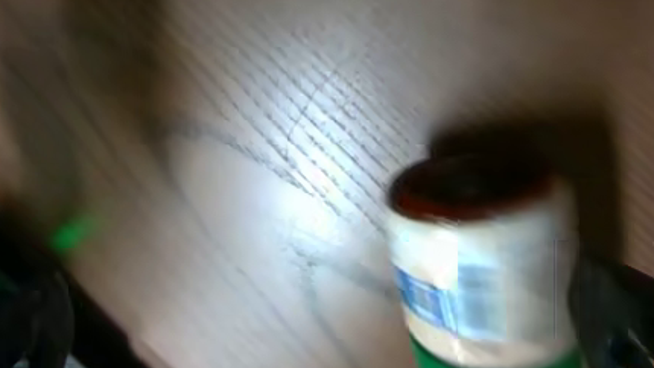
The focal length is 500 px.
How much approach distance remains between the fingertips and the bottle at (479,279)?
Around 52 millimeters to go.
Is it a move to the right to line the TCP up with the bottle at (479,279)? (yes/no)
Yes
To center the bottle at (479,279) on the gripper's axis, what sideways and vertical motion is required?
The gripper should go 55 millimeters to the right and 40 millimeters down.
